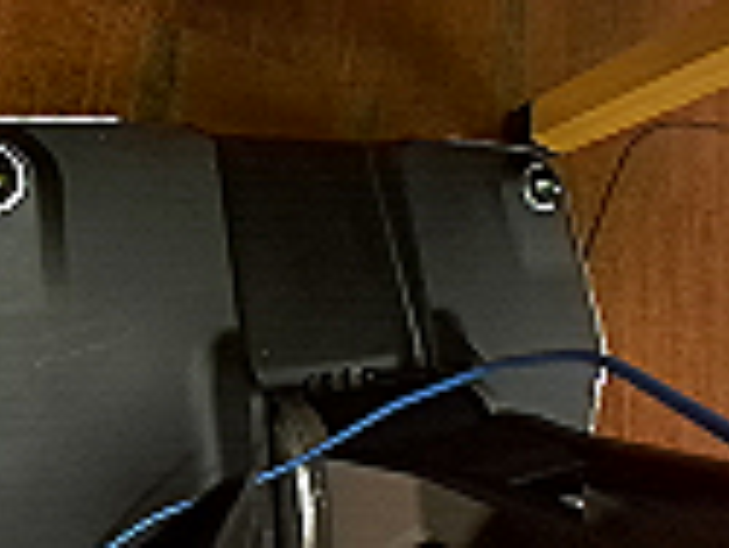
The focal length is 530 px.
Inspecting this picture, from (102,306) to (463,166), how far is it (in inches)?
15.19

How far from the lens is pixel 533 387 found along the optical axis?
555mm

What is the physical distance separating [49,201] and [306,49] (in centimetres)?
54.3

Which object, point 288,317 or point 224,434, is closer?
point 224,434

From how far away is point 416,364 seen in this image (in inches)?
20.28

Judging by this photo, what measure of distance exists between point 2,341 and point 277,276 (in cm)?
21.7

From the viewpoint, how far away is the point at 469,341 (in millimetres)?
523

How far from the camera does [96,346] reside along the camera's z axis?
1.238 feet

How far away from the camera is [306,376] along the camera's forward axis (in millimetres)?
459

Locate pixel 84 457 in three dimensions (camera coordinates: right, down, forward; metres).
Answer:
(-0.197, 0.129, 0.360)

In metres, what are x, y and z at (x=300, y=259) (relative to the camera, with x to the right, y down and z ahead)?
(-0.060, -0.014, 0.494)

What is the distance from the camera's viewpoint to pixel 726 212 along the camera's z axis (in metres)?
1.336

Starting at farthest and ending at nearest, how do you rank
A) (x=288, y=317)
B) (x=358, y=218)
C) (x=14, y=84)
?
(x=14, y=84) > (x=358, y=218) > (x=288, y=317)

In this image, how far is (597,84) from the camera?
83.6cm

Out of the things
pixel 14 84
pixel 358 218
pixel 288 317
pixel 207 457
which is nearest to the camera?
pixel 207 457

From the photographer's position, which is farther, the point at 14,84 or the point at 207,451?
the point at 14,84

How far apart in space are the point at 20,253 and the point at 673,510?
16.31 inches

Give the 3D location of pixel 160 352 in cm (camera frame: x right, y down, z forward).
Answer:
(-15.5, 6.0, 39.3)

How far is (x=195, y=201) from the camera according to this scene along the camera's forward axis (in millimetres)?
433

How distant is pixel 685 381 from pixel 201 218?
3.749 ft

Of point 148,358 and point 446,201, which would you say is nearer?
point 148,358

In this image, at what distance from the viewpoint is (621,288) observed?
43.83 inches

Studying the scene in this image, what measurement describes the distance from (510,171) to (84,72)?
53.6 cm
